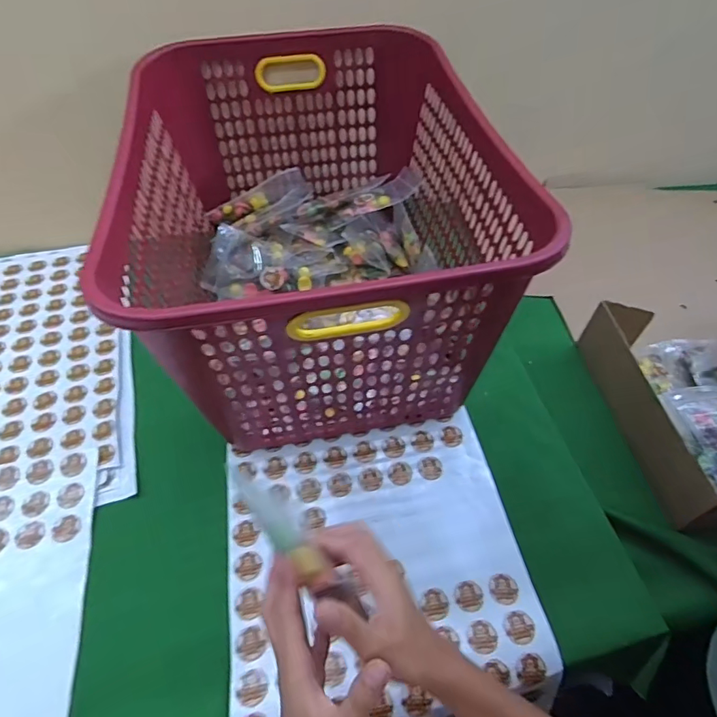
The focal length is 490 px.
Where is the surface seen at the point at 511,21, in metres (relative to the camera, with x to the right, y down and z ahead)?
(0.443, -0.971, 1.417)

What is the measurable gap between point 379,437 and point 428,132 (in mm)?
465

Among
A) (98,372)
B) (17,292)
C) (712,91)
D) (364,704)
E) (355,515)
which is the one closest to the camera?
(364,704)

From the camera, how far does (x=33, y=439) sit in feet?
2.146

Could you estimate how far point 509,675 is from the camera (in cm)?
48.4

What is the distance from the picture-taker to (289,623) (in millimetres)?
331

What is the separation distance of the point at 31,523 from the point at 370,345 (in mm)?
458

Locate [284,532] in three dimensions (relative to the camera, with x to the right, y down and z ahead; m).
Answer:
(-0.087, 0.205, 0.577)

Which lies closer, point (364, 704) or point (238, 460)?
point (364, 704)

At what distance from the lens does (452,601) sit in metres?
0.528

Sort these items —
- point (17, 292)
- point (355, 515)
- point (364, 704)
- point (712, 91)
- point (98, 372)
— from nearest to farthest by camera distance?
point (364, 704) < point (355, 515) < point (98, 372) < point (17, 292) < point (712, 91)

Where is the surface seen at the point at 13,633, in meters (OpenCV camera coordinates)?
(-0.355, 0.284, 0.510)

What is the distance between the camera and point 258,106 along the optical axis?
2.543 ft

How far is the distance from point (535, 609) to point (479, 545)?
84mm

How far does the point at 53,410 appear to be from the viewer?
2.249 ft

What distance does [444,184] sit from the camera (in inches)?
27.85

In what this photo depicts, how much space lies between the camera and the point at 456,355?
52.7 cm

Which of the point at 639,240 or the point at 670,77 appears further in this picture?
the point at 639,240

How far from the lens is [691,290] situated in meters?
1.110

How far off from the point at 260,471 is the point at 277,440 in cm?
4.4

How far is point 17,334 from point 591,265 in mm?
1316

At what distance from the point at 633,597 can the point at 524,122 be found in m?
1.365

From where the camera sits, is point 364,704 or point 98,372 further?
point 98,372
